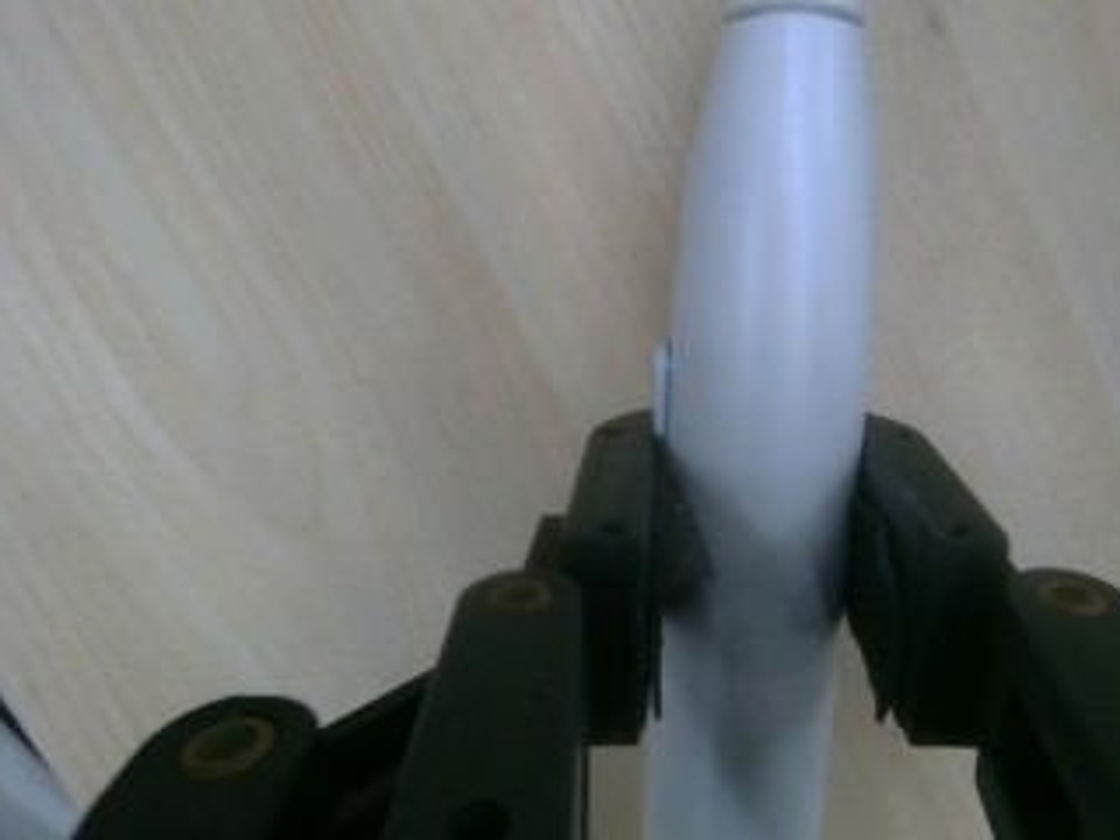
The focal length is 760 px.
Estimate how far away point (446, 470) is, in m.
0.129
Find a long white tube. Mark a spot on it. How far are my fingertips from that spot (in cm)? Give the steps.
Where the fingertips would meet: at (737, 464), depth ≈ 11.2 cm
Long white tube: at (771, 351), depth ≈ 8.6 cm
Forward = object depth - fingertip depth = 8.6 - 11.2 = -2.6 cm
Right of the fingertips ≈ 0.2 cm
Down from the fingertips ≈ -1.4 cm
Distance = sqrt(forward^2 + right^2 + down^2) = sqrt((-2.6)^2 + 0.2^2 + (-1.4)^2) = 3.0 cm
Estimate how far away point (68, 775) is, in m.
0.137
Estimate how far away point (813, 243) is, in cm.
8.5
